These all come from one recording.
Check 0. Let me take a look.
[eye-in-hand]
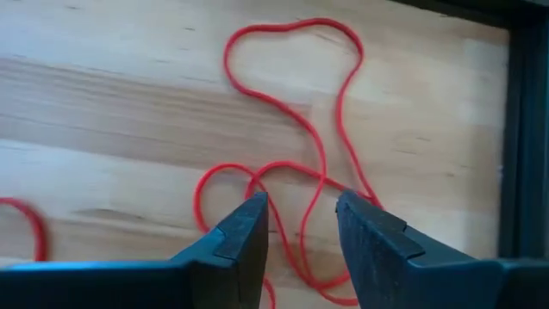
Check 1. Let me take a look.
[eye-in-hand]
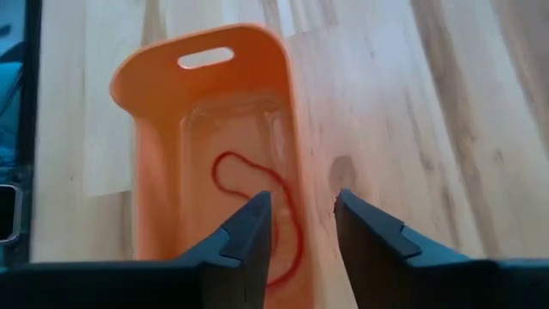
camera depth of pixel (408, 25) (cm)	17.9
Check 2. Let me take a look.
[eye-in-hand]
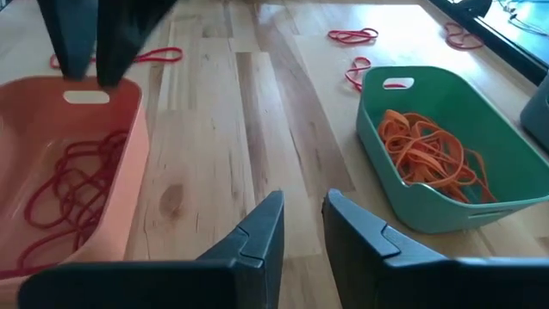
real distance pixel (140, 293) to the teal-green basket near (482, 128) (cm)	29.0
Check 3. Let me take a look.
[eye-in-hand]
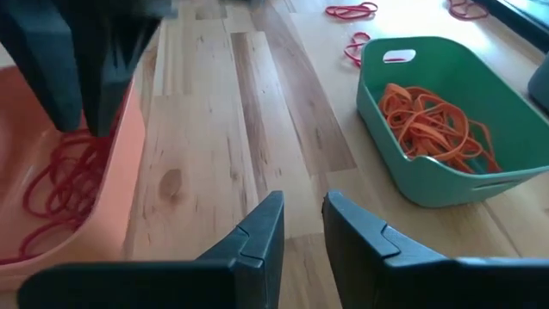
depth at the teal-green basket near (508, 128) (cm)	21.6
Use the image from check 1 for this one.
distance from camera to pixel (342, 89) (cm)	18.3
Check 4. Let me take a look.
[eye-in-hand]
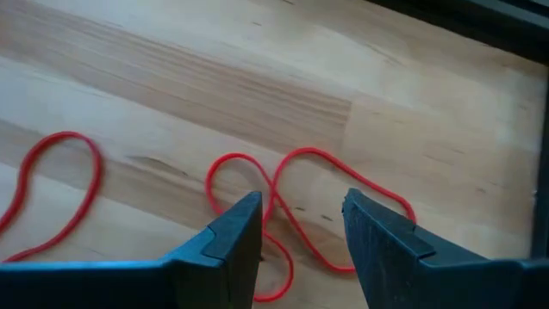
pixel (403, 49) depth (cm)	14.8
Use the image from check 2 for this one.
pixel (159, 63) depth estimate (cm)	34.3
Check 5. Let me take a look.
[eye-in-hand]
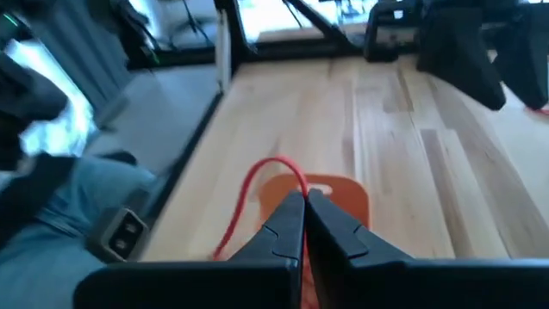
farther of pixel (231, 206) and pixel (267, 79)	pixel (267, 79)
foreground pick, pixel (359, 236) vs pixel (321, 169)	pixel (359, 236)
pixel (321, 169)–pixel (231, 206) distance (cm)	12.0
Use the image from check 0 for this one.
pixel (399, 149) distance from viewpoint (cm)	12.9
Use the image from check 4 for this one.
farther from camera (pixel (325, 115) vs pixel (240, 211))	pixel (325, 115)
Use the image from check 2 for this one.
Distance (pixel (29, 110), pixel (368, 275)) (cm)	26.9
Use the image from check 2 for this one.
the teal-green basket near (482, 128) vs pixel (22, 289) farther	teal-green basket near (482, 128)
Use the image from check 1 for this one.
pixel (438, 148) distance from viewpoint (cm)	16.2
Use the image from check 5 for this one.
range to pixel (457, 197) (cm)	29.2
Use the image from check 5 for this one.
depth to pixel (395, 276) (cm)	4.0
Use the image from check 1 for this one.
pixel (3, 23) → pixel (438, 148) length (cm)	40.5
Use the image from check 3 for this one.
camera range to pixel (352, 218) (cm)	7.9
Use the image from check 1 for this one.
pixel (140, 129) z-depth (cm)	17.0
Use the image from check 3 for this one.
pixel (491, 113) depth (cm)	22.9
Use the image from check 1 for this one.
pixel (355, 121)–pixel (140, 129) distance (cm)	13.3
